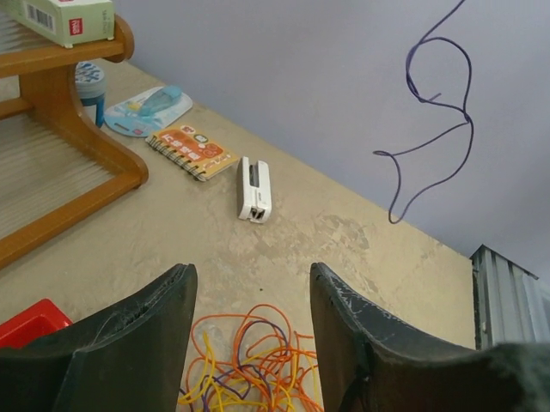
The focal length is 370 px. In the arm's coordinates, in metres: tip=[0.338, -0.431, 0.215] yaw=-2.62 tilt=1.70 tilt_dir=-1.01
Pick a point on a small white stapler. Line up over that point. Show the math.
Small white stapler: at (253, 178)
Spot straight below the gripper: below the image
Offset right in the image ≈ 0.041 m
Offset up in the image ≈ 0.308 m
Image right, in the arm's axes = (cos(yaw), sin(yaw)) = (cos(-2.62), sin(-2.62)) = (-0.867, -0.498)
Image up, in the arm's axes = (-sin(yaw), cos(yaw)) = (0.498, -0.867)
Move = offset right · image right + offset up · image up = 0.041 · (-0.867, -0.498) + 0.308 · (0.498, -0.867) = (0.118, -0.287) m
Target = tip + move = (0.338, -0.431) + (0.118, -0.287) = (0.456, -0.718) m
Distance to move = √(0.118² + (-0.287)²) = 0.310 m
Lined up before moving (within 0.02 m)? 0.310 ≥ 0.02, so no
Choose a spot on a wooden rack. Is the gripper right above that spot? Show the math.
Wooden rack: at (26, 136)
Spot straight below the gripper: below the image
Offset right in the image ≈ -0.233 m
Offset up in the image ≈ 0.285 m
Image right, in the arm's axes = (cos(yaw), sin(yaw)) = (cos(-2.62), sin(-2.62)) = (-0.867, -0.498)
Image up, in the arm's axes = (-sin(yaw), cos(yaw)) = (0.498, -0.867)
Move = offset right · image right + offset up · image up = -0.233 · (-0.867, -0.498) + 0.285 · (0.498, -0.867) = (0.344, -0.131) m
Target = tip + move = (0.338, -0.431) + (0.344, -0.131) = (0.682, -0.562) m
Distance to move = √(0.344² + (-0.131)²) = 0.368 m
Lined up (within 0.02 m)? 0.368 ≥ 0.02, so no
